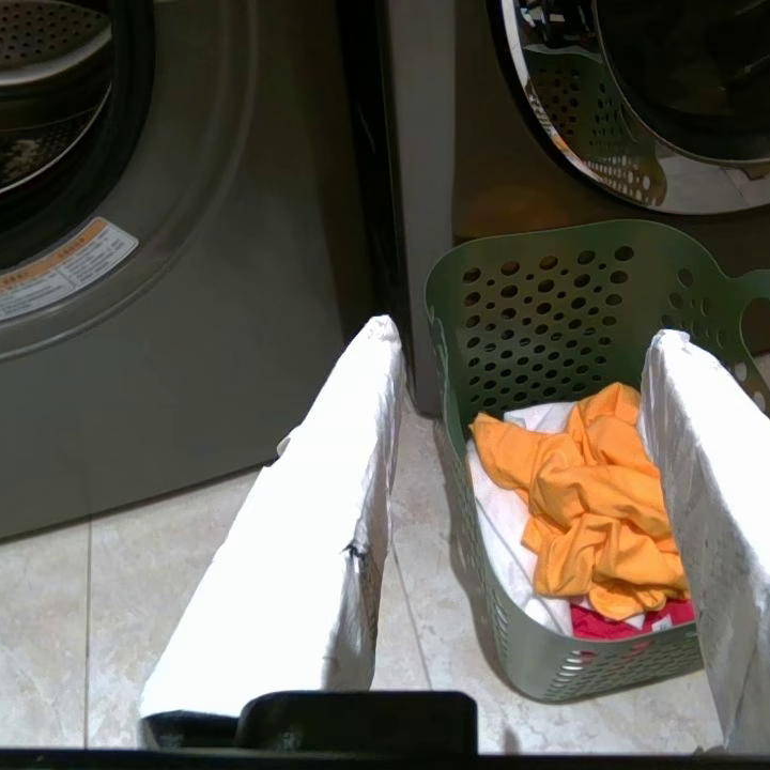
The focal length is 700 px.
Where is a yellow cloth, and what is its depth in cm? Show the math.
Location: (582, 474)
Opposite edges: (561, 433), (607, 617)
Span in the image = √((607 - 561)² + (617 - 433)²) = 190 px
Physical span ≈ 18.3 cm
Depth = focal length × physical span / span in the image = 700 × 18.3 / 190 = 67.4 cm
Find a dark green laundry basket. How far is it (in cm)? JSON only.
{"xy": [553, 301], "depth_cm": 72.3}
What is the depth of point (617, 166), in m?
0.614
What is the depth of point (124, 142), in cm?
50.1
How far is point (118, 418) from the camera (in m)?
0.685
